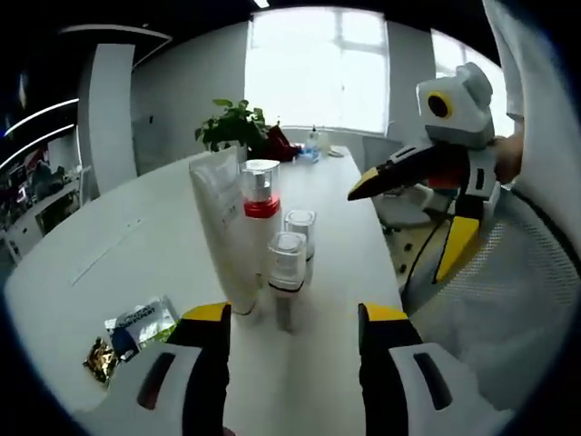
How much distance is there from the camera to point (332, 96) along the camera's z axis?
1.939 meters

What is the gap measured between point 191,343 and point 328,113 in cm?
241.9

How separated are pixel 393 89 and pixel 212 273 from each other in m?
2.506

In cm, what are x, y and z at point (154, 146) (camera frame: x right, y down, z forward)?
(-233.4, -118.5, 241.0)

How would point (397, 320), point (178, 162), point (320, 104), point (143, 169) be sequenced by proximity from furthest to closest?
point (143, 169), point (320, 104), point (178, 162), point (397, 320)

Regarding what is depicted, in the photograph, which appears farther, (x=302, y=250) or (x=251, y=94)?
(x=251, y=94)

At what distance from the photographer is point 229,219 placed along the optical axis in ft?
0.439

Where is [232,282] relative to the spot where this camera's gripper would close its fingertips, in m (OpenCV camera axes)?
(-0.051, 0.005, 0.029)

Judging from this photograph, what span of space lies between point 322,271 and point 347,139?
2179 millimetres

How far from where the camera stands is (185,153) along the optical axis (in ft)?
8.044

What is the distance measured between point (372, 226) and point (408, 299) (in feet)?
0.680

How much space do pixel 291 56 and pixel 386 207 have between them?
208.4cm

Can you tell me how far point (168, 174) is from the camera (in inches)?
31.22

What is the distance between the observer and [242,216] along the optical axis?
0.158m

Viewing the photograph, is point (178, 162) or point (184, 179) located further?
point (178, 162)

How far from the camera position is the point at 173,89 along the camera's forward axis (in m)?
1.985

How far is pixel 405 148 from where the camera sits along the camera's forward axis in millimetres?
185

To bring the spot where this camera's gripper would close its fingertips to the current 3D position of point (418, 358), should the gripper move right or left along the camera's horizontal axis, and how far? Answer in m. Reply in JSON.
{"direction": "right", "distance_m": 0.050}

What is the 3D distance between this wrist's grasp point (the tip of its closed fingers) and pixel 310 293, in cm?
13.4

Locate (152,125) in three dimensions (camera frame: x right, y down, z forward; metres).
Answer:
(-2.338, -1.515, 2.247)

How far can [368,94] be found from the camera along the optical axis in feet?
6.040

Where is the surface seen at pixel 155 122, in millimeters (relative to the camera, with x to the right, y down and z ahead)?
(-2265, -1556, 2222)

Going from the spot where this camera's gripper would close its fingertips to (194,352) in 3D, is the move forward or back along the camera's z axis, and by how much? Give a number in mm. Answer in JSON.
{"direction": "back", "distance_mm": 67}

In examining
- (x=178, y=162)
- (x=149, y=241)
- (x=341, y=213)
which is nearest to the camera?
(x=149, y=241)

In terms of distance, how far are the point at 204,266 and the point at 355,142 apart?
2.265m

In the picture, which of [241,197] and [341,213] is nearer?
[241,197]

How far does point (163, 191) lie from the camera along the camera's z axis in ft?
1.923
